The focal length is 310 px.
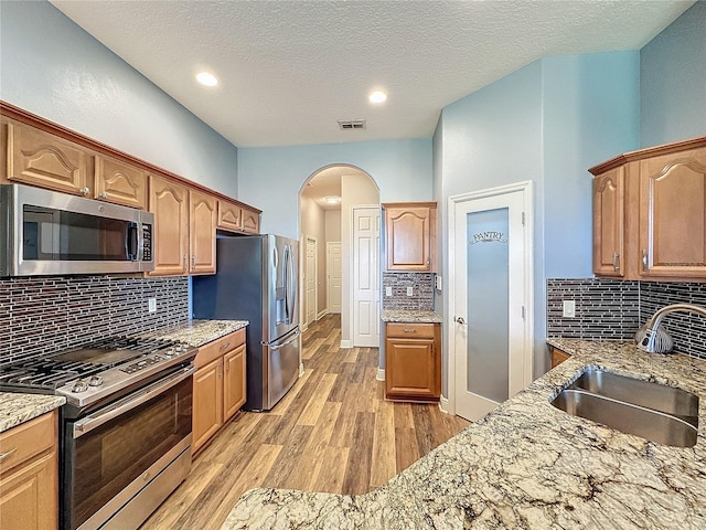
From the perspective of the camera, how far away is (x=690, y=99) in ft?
6.15

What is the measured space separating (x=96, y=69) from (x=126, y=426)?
2.27 meters

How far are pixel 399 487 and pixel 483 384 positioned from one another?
2.31 meters

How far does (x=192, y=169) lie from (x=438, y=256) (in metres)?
2.72

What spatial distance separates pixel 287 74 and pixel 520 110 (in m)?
1.87

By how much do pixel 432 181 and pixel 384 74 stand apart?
152 centimetres

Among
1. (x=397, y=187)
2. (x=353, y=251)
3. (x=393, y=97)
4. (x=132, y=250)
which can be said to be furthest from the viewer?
(x=353, y=251)

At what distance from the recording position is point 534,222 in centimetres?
238

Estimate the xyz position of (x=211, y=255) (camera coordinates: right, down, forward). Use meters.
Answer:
(-1.29, -0.09, 2.87)

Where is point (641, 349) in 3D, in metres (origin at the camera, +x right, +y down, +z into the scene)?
(1.81, 0.53, 1.97)

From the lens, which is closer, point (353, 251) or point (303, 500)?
point (303, 500)

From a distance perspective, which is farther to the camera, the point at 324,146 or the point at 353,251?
the point at 353,251

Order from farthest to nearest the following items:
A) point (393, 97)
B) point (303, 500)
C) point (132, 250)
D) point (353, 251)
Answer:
point (353, 251) > point (393, 97) > point (132, 250) > point (303, 500)

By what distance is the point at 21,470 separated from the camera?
1207 millimetres

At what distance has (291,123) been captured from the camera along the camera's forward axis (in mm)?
3387

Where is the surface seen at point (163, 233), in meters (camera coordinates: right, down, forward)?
(-1.37, -0.23, 2.28)

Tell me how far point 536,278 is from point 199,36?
2.91 meters

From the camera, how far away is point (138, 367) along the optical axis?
1696mm

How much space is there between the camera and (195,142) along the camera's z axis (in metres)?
3.24

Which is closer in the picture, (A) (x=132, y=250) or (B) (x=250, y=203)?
(A) (x=132, y=250)

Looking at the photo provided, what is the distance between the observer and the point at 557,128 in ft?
7.58

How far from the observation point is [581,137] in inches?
90.0

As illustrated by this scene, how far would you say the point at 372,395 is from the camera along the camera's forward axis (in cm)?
348
